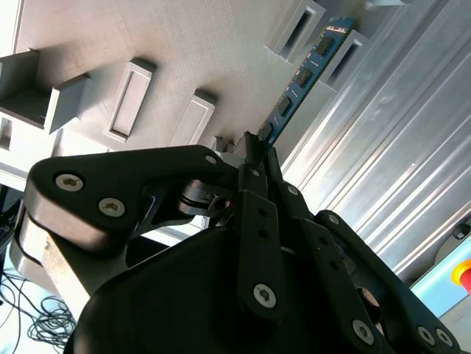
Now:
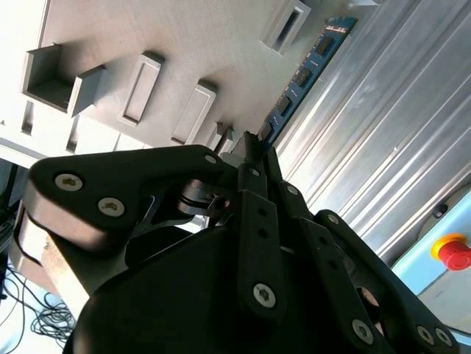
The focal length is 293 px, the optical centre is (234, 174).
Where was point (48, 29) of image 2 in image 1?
[23, 32]
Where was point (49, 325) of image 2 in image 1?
[46, 331]
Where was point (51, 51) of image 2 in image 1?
[27, 58]
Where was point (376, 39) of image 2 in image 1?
[396, 44]
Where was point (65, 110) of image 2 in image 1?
[41, 126]
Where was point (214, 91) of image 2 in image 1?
[213, 102]
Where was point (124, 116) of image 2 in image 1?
[111, 130]
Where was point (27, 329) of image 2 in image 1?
[24, 335]
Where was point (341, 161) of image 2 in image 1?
[354, 178]
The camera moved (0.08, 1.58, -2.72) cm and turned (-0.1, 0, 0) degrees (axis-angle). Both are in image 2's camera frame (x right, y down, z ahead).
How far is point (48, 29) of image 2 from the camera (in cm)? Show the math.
In image 1: (23, 32)
Lens distortion: small
Corrected for the turn = (23, 32) rotated by (0.1, 0, 0) degrees = (23, 31)
Parallax in x = 23 - 48 = -25 px
Pixels from centre = 23 - 234 = -211 px
Depth = (focal length × move right - pixels from centre × move ahead) / parallax = (293 × 0.08 - (-211) × (-2.72)) / (-25) = (23.44 - 573.92) / (-25) = -550.48 / (-25) = 22.0 cm
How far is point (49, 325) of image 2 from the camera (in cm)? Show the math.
In image 1: (46, 331)
Lens distortion: small
Corrected for the turn = (46, 331) rotated by (0.1, 0, 0) degrees = (46, 330)
Parallax in y = 330 - 325 = 5 px, too small to triangulate
Depth by eye ≈ 150.6 cm
